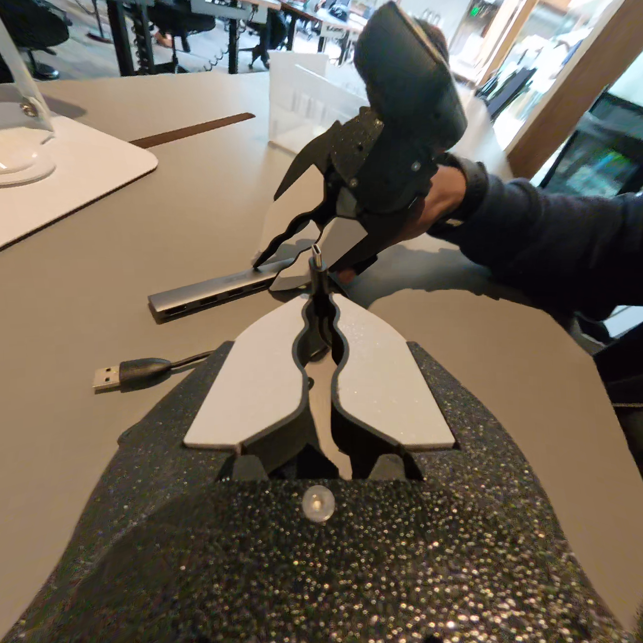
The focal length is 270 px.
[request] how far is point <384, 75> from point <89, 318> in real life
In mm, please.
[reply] 212 mm
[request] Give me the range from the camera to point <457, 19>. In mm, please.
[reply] 4630 mm
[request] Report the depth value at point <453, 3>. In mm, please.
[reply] 4559 mm
